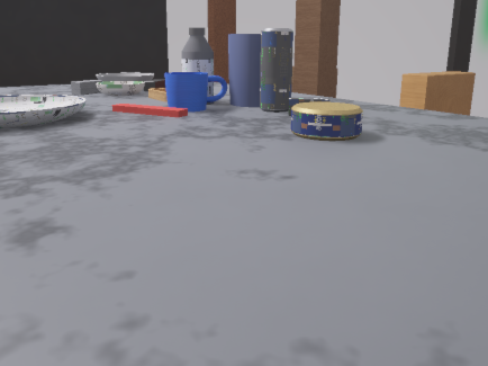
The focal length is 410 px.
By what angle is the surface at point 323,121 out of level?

Roughly 90°.

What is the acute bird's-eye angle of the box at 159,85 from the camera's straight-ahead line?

Roughly 13°.

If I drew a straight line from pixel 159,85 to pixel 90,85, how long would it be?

Roughly 16 cm.

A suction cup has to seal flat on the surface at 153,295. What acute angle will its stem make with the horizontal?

Roughly 90°.

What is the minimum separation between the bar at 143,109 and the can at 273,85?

Roughly 13 cm.

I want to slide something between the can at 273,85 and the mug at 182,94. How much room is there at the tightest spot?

Roughly 6 cm.

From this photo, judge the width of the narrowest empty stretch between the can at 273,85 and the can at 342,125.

Roughly 14 cm.

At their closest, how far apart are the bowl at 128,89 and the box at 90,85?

Roughly 2 cm.

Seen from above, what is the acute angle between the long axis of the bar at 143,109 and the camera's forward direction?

Roughly 63°.

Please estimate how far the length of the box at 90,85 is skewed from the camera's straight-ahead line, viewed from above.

Roughly 24°.

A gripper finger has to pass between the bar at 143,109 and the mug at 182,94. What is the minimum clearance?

Roughly 2 cm.

